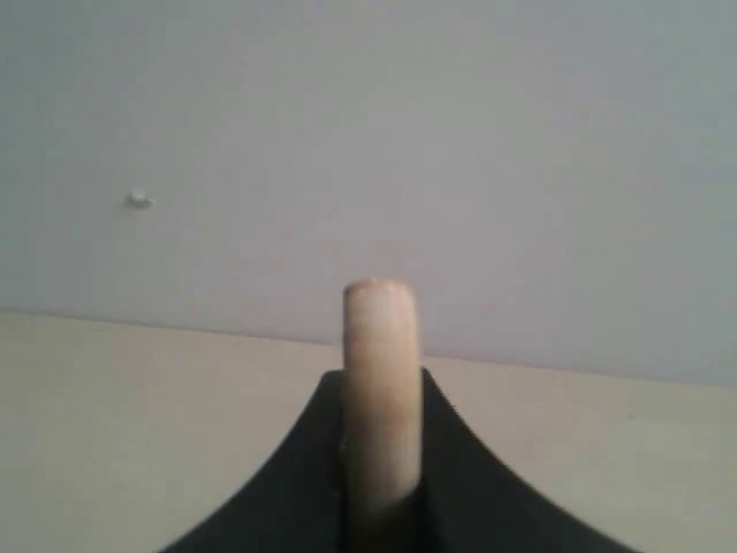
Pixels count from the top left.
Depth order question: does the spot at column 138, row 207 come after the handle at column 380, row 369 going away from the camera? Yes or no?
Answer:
Yes
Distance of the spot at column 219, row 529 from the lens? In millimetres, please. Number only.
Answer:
69
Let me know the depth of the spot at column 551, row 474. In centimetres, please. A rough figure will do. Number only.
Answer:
34
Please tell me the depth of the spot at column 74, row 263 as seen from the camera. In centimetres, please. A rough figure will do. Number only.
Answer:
55
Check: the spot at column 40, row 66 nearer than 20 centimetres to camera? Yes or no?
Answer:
No
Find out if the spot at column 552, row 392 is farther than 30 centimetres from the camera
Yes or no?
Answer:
Yes
